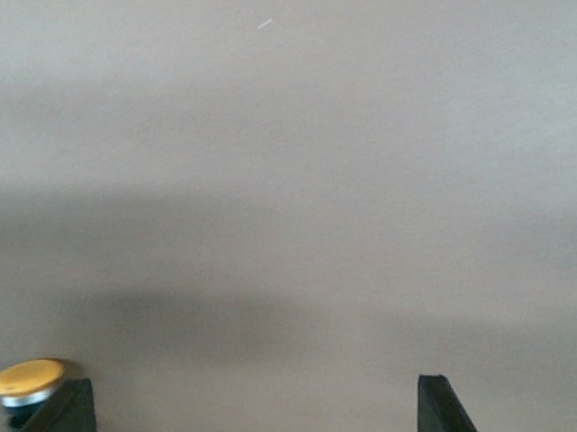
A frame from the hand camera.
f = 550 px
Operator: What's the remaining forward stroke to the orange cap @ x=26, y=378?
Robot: Still 16.1 cm.
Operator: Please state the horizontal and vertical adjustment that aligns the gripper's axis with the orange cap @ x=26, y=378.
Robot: The gripper should go 14.9 cm left and 7.7 cm down.
